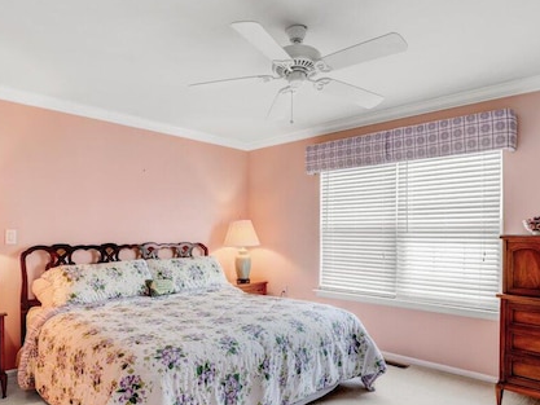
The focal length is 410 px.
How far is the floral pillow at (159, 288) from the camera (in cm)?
378.3
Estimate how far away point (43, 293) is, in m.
3.431
